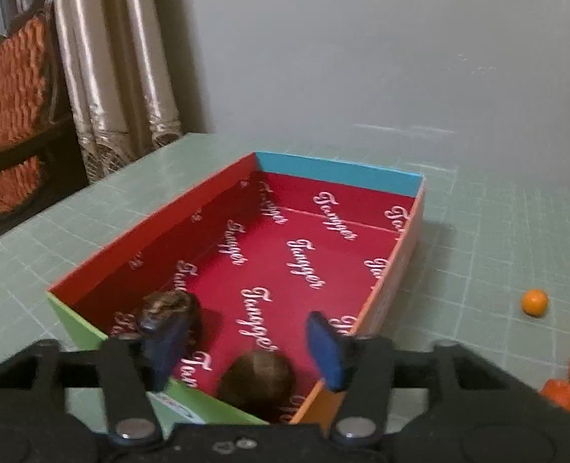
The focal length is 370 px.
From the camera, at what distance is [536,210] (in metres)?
0.335

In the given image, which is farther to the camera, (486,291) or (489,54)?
(489,54)

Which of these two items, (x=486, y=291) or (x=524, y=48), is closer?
(x=486, y=291)

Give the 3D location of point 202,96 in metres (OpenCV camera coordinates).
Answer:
(-0.158, -0.265, 0.684)

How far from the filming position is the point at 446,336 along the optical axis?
222 millimetres

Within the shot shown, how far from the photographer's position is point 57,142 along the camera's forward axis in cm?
67.8

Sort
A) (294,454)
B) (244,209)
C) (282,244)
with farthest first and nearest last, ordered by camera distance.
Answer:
(244,209)
(282,244)
(294,454)

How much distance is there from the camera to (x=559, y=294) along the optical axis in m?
0.234

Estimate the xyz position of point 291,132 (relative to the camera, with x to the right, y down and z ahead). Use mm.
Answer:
(12, -167, 618)

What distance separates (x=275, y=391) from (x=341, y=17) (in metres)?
0.500

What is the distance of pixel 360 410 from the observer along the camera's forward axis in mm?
63

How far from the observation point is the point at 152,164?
53.2cm

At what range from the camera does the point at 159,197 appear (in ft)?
1.398

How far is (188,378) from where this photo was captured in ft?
0.672

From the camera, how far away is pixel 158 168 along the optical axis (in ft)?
1.685

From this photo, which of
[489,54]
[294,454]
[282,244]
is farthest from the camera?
[489,54]

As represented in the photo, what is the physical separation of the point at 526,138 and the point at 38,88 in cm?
94.3

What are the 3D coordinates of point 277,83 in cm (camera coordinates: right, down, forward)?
(-0.8, -24.5, 58.6)

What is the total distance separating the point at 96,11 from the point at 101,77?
13.0 centimetres

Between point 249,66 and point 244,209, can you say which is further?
point 249,66

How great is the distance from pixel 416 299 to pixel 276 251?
0.399 ft

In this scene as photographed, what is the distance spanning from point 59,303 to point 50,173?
679 mm

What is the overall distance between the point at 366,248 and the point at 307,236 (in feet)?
0.177
